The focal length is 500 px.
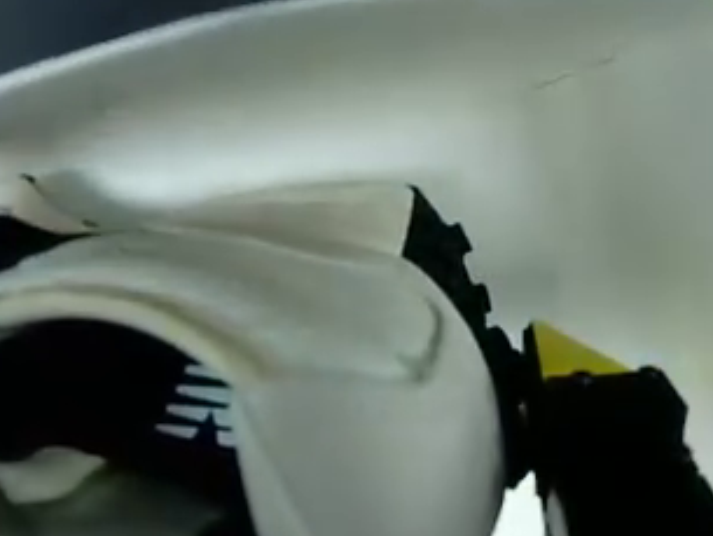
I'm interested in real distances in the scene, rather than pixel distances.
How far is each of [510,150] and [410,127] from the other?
3.8 centimetres

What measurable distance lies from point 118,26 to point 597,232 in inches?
8.35

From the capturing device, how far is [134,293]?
0.088 meters

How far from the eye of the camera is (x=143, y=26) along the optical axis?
0.184 m

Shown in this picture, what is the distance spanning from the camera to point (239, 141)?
179mm

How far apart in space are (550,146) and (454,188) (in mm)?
38

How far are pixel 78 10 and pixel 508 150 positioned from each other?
20.9cm

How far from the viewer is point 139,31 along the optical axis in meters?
0.185

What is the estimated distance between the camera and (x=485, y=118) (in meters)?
0.167

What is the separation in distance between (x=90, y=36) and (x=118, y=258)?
6.26 inches

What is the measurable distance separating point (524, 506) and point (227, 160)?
0.202 meters

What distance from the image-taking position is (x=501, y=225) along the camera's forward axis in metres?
0.175

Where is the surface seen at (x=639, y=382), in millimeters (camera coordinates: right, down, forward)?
(49, 23, 77)

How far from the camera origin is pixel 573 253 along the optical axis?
160mm

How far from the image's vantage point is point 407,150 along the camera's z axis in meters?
0.173

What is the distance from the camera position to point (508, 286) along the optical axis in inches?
7.12

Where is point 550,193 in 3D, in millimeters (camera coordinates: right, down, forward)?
(71, -26, 169)

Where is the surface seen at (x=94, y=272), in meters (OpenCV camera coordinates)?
(-0.054, 0.004, 0.090)
